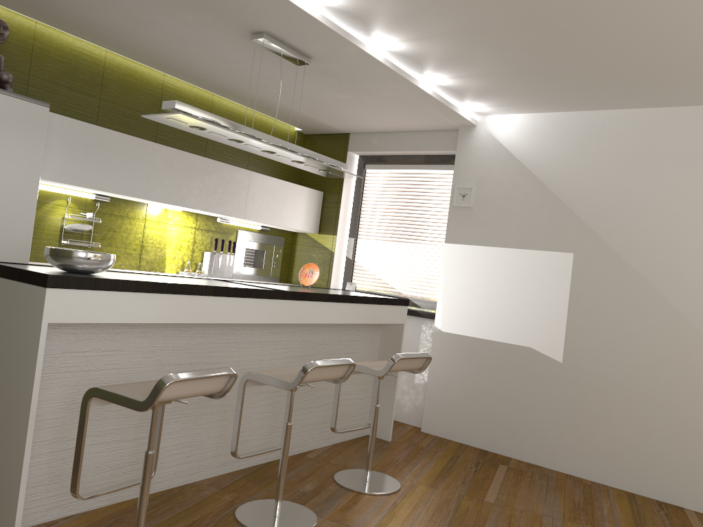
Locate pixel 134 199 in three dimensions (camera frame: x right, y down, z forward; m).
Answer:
(-1.64, -0.49, 4.60)

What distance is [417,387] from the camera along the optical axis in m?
5.44

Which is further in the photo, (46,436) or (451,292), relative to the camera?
(451,292)

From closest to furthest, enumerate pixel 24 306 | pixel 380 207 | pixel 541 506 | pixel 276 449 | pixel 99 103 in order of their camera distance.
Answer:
pixel 24 306
pixel 276 449
pixel 541 506
pixel 99 103
pixel 380 207

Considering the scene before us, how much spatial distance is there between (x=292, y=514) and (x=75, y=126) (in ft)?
9.20

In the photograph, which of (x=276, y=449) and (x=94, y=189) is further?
(x=94, y=189)

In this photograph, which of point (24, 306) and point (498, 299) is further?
point (498, 299)

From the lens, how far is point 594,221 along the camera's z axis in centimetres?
458

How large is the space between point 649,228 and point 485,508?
2.30 m

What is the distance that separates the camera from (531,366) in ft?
15.6

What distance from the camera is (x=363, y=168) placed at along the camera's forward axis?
6162 mm

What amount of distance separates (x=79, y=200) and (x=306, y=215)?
2.21 metres

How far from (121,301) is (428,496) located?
2183 mm

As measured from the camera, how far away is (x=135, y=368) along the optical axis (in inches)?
121

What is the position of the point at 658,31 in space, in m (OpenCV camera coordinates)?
(1.61, -1.22, 3.19)

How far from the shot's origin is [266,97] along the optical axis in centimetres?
516

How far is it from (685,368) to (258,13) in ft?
11.8

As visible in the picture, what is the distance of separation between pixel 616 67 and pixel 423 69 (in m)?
1.24

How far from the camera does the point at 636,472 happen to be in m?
4.28

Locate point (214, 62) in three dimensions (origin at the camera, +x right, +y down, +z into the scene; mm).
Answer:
(-984, -1448, 4374)

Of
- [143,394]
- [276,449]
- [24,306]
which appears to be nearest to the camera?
[143,394]

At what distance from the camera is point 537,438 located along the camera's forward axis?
15.4 ft

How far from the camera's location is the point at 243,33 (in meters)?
3.74
